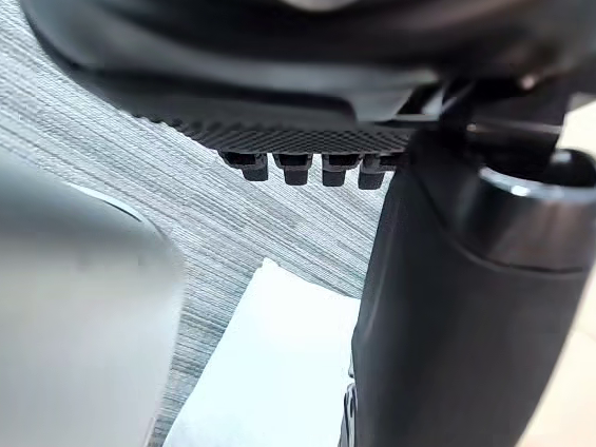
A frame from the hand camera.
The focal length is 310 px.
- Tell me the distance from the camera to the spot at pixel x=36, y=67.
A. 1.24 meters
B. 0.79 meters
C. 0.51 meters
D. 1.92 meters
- C
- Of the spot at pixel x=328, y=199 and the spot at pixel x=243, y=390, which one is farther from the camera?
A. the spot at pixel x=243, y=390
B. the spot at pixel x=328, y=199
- B
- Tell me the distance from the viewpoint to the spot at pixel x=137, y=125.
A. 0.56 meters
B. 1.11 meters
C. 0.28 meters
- A
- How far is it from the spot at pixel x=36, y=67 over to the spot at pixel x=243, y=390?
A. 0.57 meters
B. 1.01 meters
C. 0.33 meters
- A
